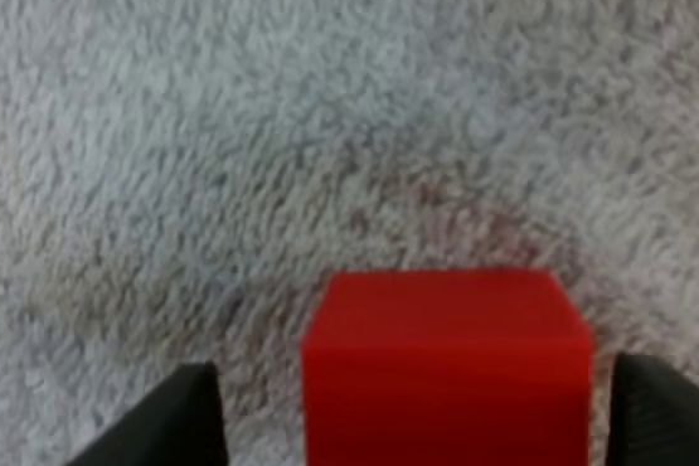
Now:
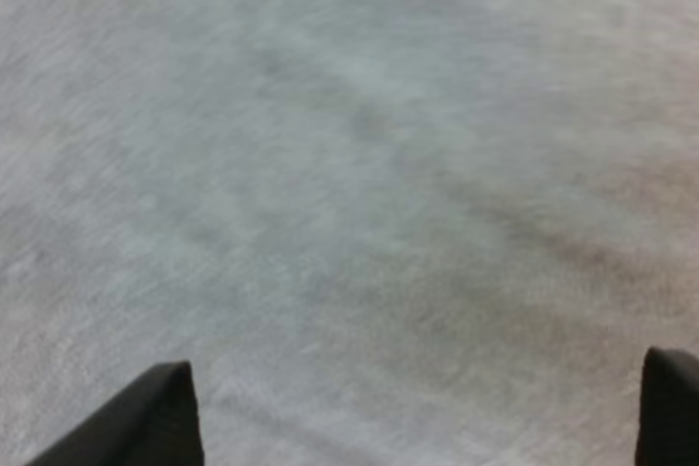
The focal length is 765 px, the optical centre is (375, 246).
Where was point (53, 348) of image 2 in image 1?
out of view
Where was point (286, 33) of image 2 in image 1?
[454, 85]
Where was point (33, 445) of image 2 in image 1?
out of view
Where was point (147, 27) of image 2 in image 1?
[95, 14]
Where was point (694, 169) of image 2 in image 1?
out of view
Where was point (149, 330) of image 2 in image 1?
out of view
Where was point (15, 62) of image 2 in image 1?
out of view
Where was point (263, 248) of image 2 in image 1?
out of view
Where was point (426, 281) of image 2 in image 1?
out of view
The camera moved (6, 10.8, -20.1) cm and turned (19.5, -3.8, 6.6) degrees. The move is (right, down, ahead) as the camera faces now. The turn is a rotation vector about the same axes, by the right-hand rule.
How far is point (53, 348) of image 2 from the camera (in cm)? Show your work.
In image 1: out of view, so can't triangulate
Depth: about 32.3 cm
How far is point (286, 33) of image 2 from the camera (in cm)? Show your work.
In image 1: (454, 85)
Lens distortion: small
Without the rotation = (454, 85) rotated by (-19.5, 3.8, -6.6) degrees = (501, 337)
Disparity in y = 337 - 33 = 304 px
Pixels from centre = 337 - 246 = 91 px
Depth = (focal length * move down - pixels from centre * move ahead) / disparity = (765 * 10.8 - 91 * (-20.1)) / 304 = (8262 - (-1829.1)) / 304 = 10091.1 / 304 = 33.2 cm
